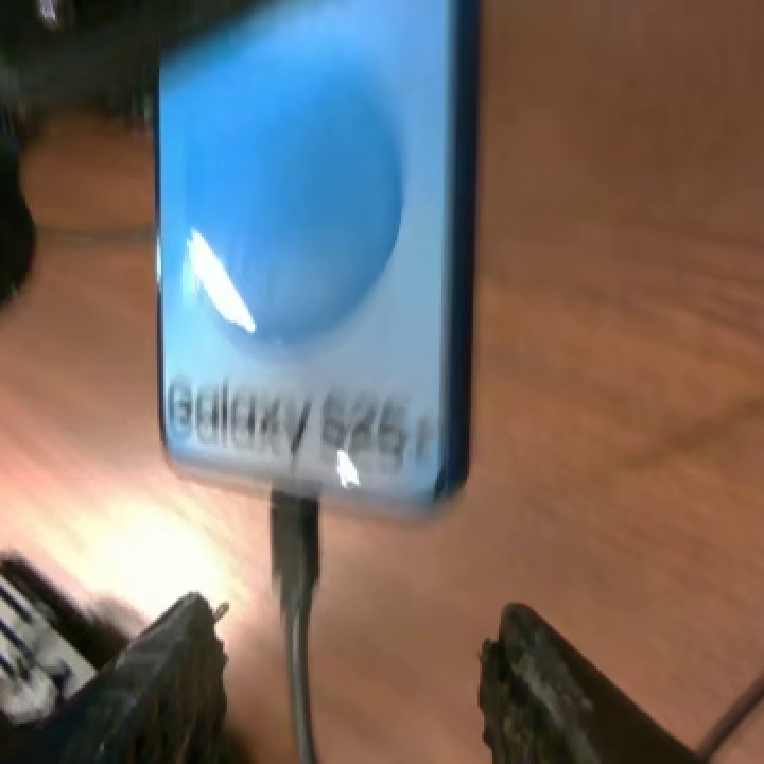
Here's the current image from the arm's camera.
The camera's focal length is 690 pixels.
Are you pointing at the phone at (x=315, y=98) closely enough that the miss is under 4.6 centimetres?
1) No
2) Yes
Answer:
1
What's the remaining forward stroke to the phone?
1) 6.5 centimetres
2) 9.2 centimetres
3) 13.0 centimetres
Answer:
1
